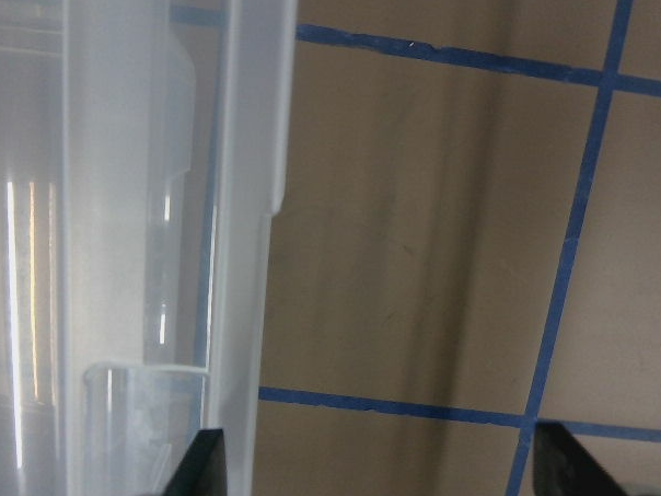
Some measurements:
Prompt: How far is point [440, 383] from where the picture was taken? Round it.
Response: 36cm

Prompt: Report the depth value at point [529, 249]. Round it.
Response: 34cm

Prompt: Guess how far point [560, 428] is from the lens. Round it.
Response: 14cm

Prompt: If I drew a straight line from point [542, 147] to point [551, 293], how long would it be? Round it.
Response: 10cm

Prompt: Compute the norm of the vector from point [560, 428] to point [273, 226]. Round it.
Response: 23cm

